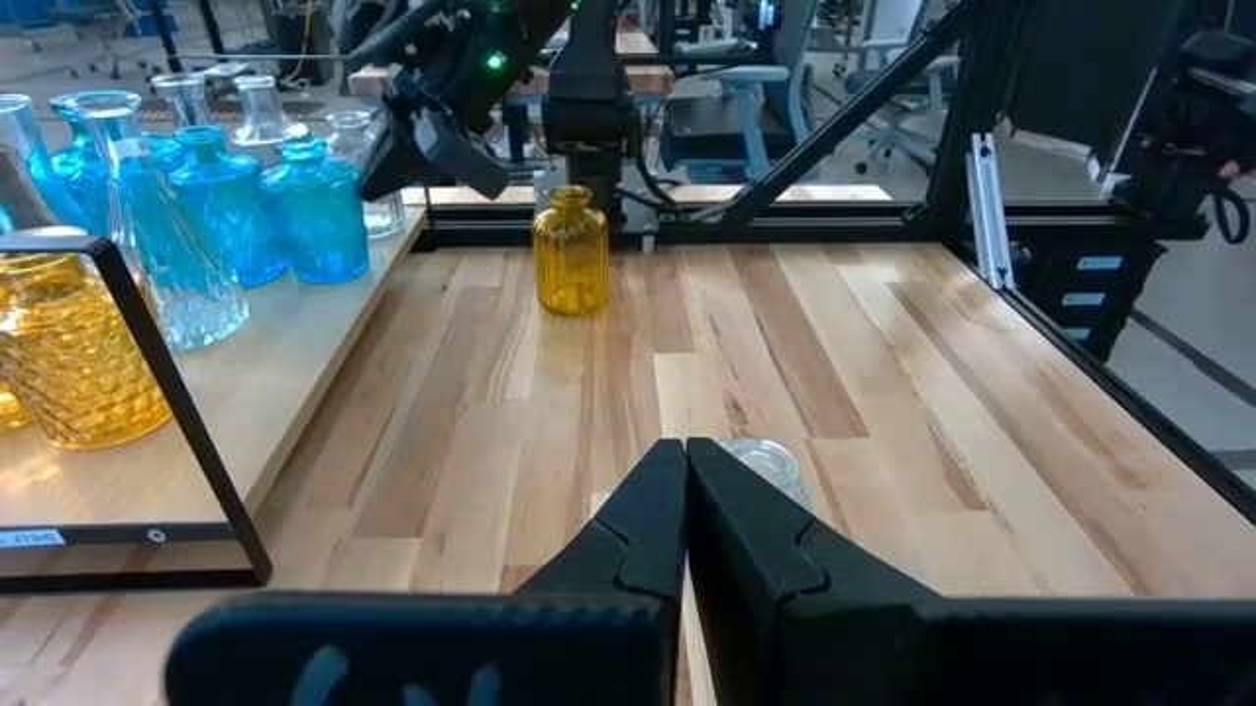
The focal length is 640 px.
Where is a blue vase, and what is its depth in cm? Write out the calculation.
Position in the image: (311, 183)
Opposite edges: (300, 139), (335, 282)
Size in the image = √((335 - 300)² + (282 - 139)²) = 147 px
Actual size ≈ 10.4 cm
Distance from the camera = focal length × actual size / size in the image = 640 × 10.4 / 147 = 45.3 cm
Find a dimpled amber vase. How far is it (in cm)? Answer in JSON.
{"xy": [75, 375], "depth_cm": 30.8}
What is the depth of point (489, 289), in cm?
57.1
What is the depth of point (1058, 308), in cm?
69.2
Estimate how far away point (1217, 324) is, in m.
2.124
